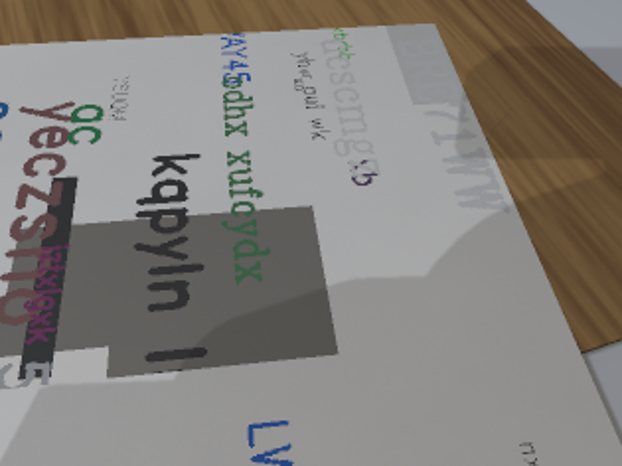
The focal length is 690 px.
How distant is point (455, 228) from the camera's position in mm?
155

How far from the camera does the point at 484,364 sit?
0.424 feet

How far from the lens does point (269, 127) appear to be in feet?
0.59

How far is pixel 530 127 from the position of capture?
180 mm

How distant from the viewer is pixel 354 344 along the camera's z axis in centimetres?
13.3

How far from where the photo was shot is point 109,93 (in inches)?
7.43

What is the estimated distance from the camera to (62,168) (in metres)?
0.17
